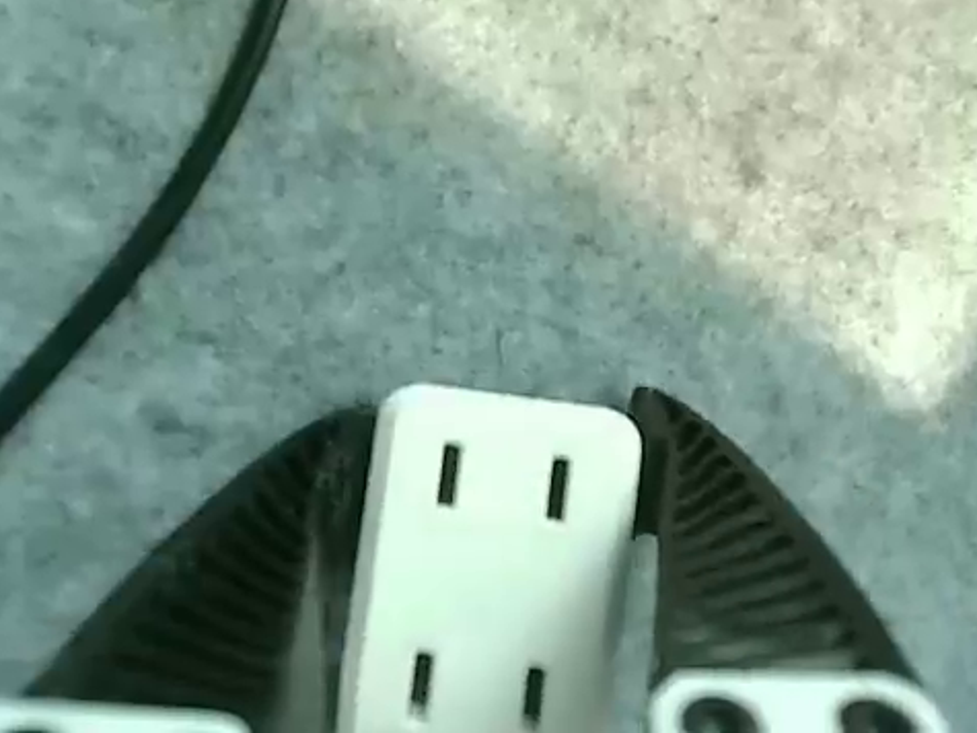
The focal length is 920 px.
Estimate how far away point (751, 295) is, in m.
0.15
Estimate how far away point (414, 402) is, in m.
0.11
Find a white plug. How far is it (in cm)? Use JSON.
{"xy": [500, 497], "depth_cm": 11.2}
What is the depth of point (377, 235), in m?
0.14
